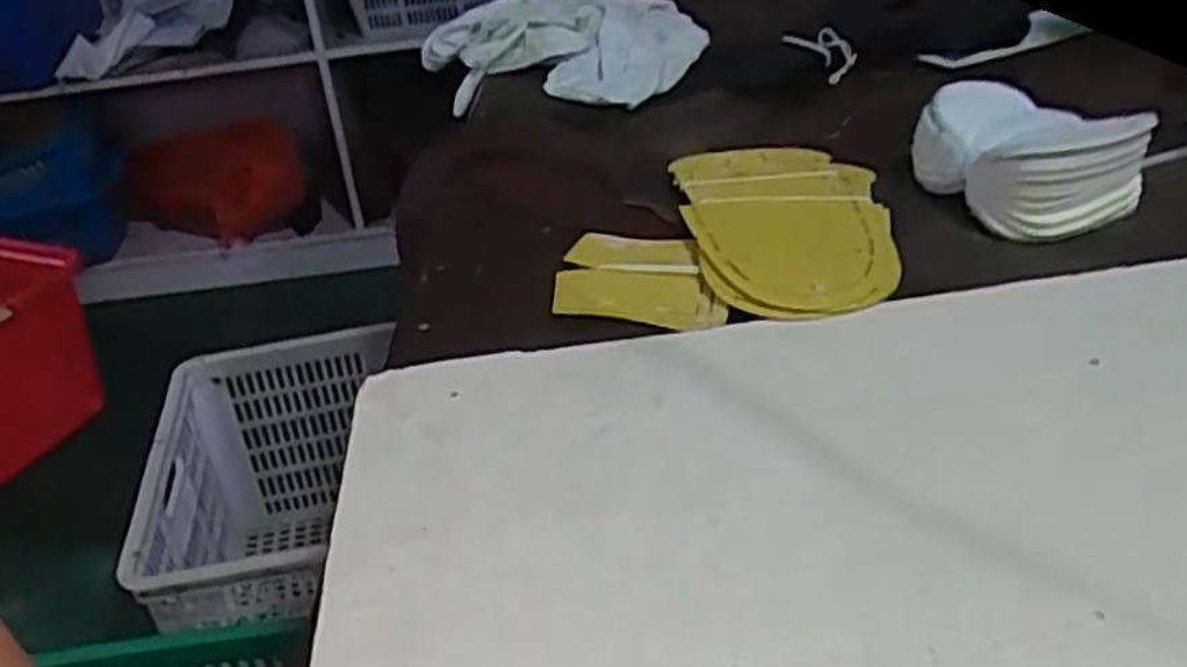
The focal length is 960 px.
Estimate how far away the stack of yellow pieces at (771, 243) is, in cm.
50.6
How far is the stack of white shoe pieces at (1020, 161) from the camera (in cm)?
50.9
